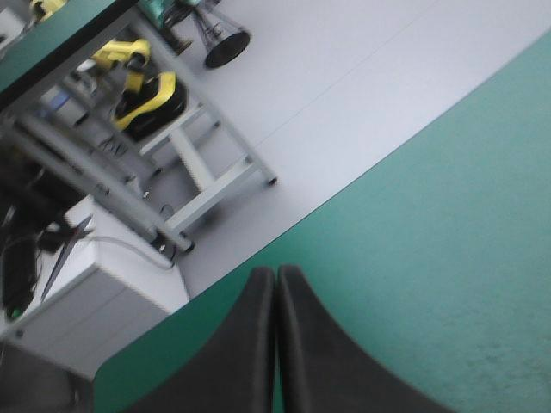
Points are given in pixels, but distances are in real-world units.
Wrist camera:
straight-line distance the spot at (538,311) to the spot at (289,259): 30.3 cm
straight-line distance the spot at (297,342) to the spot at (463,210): 50.3 cm
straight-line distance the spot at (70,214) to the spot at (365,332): 148.4 cm
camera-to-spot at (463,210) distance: 52.6 cm
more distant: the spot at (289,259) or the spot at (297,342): the spot at (289,259)
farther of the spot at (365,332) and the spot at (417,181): the spot at (417,181)
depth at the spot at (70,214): 167.1 cm
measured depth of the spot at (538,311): 41.8 cm
